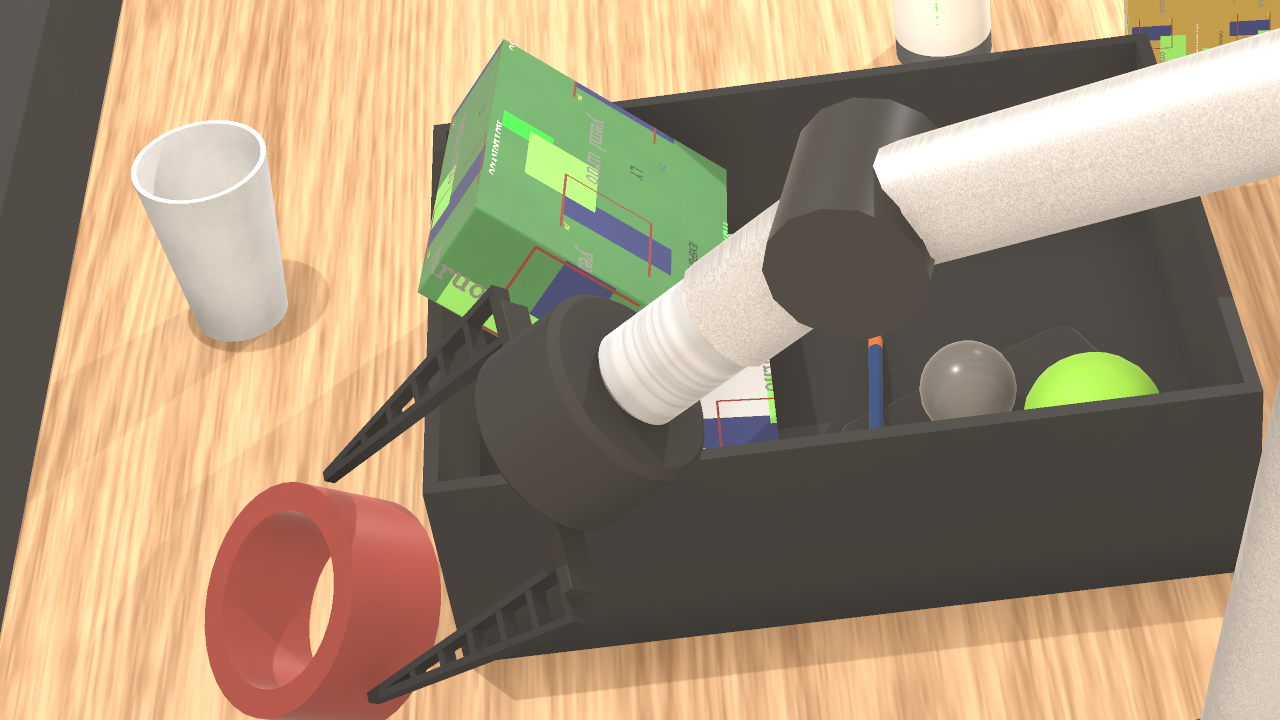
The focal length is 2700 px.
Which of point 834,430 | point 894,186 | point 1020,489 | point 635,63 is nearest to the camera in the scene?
point 894,186

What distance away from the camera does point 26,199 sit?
6.157ft

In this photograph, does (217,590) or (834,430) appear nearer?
(217,590)

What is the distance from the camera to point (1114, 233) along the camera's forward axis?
1552 mm

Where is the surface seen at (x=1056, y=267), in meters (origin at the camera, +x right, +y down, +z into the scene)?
(0.237, -0.053, 1.536)

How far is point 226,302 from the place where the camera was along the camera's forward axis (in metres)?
1.56

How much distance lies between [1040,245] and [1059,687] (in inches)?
13.17

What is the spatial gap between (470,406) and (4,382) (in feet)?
1.47

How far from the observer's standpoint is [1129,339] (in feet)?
4.87

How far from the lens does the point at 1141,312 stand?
4.915 ft

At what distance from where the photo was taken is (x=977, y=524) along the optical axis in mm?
1318

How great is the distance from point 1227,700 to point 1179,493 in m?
0.27

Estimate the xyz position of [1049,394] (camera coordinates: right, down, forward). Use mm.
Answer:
(207, 17, 1364)

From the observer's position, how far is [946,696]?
4.301ft

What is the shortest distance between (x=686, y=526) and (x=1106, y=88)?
0.46 metres

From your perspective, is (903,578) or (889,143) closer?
(889,143)

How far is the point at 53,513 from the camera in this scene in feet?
4.90

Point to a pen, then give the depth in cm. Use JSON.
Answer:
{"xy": [875, 383], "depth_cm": 146.0}
